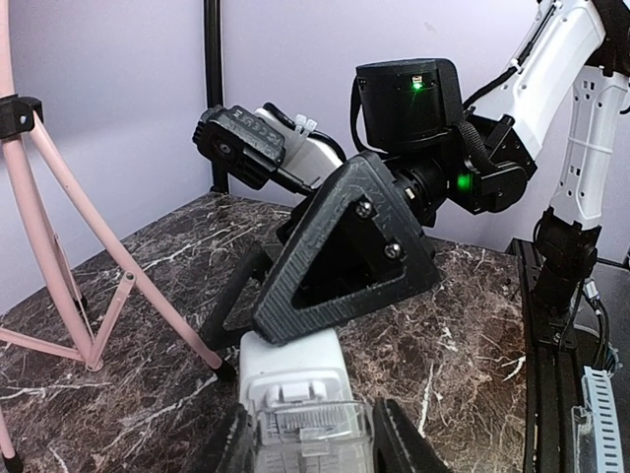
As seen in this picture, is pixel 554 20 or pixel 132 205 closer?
pixel 554 20

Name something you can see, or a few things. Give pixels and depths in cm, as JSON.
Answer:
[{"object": "metronome", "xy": [291, 371], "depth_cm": 10.6}]

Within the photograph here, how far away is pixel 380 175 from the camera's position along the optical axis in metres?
0.137

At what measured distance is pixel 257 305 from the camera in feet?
0.387

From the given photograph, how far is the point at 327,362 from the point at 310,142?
0.125 meters

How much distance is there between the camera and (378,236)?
137 millimetres

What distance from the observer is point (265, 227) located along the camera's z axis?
0.647 metres

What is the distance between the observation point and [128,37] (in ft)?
1.694

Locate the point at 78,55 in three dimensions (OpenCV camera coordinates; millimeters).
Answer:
(-399, -317, 435)

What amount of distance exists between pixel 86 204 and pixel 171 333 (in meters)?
0.222

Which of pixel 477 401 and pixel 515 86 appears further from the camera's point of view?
pixel 477 401

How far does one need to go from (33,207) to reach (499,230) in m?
0.749

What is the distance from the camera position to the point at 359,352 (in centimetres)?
36.8

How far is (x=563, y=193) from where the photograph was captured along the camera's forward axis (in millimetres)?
334

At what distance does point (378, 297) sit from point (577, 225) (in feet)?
1.165

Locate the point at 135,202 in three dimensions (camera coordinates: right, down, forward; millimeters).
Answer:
(-358, -74, 643)

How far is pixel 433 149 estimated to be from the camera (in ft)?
0.765

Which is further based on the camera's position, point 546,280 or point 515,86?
point 546,280
